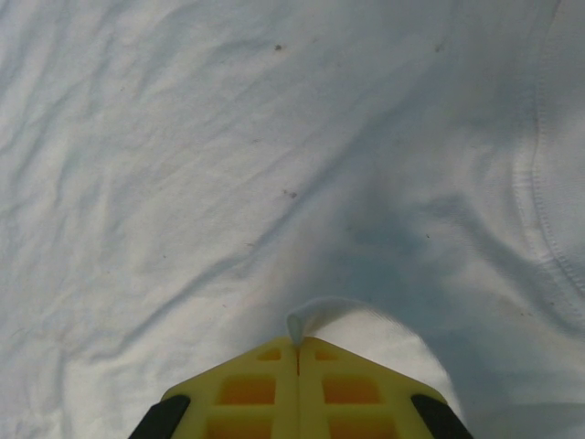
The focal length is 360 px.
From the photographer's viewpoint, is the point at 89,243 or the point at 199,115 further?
the point at 89,243

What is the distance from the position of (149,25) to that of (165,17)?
10 millimetres

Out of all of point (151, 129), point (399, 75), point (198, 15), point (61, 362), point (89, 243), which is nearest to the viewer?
point (399, 75)

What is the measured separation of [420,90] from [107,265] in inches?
7.89

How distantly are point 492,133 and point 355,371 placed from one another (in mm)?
115

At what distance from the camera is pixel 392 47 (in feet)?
0.471

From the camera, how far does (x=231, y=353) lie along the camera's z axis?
206mm

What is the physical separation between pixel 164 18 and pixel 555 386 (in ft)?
0.806

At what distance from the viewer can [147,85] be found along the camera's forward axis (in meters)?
0.183

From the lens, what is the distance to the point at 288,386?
66 millimetres

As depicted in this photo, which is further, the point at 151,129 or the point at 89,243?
the point at 89,243

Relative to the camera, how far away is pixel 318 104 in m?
0.158

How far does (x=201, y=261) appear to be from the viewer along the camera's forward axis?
0.648ft

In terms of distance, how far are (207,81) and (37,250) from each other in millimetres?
170

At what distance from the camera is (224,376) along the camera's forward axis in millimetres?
70

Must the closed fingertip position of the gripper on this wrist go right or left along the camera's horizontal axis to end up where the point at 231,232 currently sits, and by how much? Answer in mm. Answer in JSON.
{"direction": "left", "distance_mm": 34}

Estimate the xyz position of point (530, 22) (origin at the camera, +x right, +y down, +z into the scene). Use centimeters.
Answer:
(8.5, -7.2, 12.8)

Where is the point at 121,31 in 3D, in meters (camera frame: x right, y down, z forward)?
(-0.088, -0.098, 0.181)

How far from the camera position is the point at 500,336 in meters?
0.157

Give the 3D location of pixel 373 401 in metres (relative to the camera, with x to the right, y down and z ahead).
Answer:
(0.016, 0.035, 0.069)

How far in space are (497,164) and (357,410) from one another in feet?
0.399

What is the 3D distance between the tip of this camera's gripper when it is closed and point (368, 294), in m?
0.086

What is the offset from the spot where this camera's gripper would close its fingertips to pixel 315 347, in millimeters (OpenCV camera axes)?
(4, -6, -10)

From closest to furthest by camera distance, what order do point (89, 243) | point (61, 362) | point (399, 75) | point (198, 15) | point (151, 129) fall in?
1. point (399, 75)
2. point (198, 15)
3. point (151, 129)
4. point (89, 243)
5. point (61, 362)

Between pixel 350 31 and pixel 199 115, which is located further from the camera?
pixel 199 115

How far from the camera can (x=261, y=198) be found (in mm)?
177

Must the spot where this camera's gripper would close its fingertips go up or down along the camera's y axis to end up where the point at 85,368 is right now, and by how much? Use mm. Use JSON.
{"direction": "down", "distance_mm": 68}
